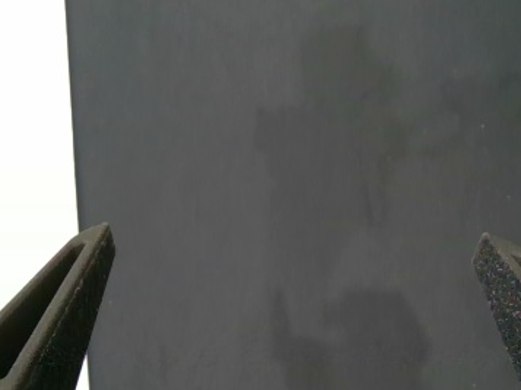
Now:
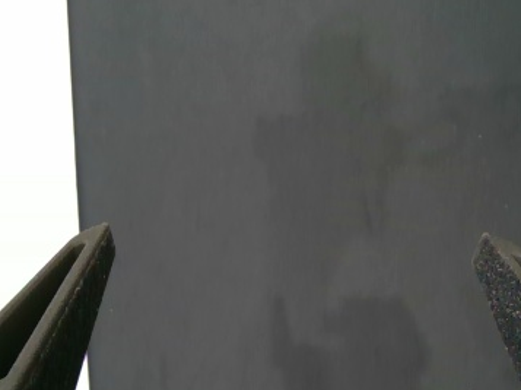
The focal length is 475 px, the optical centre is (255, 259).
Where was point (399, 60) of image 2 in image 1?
[400, 49]
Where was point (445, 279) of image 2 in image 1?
[446, 271]
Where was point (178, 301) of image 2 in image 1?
[178, 293]
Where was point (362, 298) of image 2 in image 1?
[362, 290]
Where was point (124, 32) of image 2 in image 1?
[122, 22]
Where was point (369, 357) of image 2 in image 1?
[370, 349]
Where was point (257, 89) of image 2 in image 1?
[257, 79]
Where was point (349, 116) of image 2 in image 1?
[350, 106]
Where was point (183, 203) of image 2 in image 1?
[182, 195]
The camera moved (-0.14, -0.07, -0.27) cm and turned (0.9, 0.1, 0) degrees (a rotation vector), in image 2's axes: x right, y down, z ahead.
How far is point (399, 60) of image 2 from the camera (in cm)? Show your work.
Match in image 1: (400, 49)
Lens distortion: small
With the camera's turn undone = (400, 49) rotated by (-0.9, -0.1, 0) degrees = (398, 58)
Parallax in y = 58 - 60 = -2 px, too small to triangulate
Depth ~ 41.3 cm
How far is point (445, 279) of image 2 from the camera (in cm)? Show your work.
Match in image 1: (446, 271)
Lens distortion: small
With the camera's turn undone = (446, 271) rotated by (-0.9, -0.1, 0) degrees = (445, 278)
Parallax in y = 278 - 279 = -1 px, too small to triangulate
Depth ~ 39.9 cm
